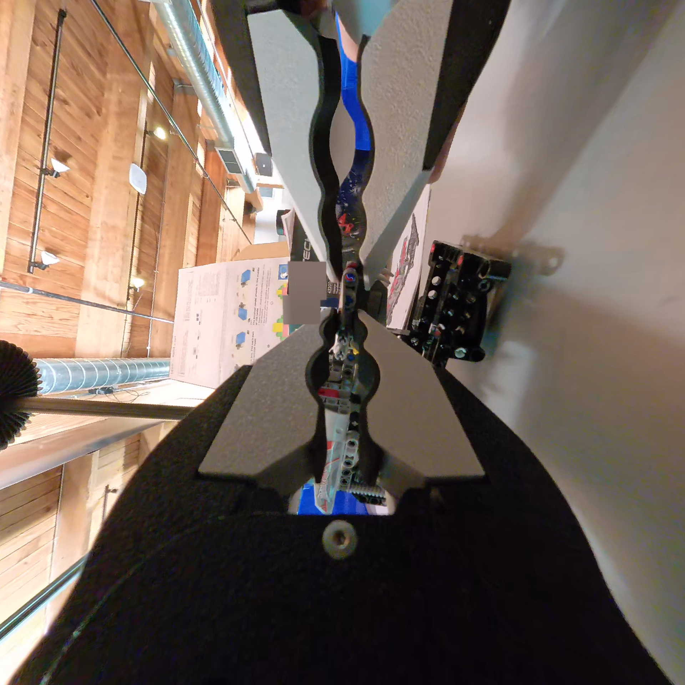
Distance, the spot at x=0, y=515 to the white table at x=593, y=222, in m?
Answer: ~4.065 m
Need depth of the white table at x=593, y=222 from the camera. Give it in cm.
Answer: ~8.7 cm
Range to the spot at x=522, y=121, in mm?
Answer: ~124 mm
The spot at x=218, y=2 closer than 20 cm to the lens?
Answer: yes
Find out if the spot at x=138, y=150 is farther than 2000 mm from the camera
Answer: yes
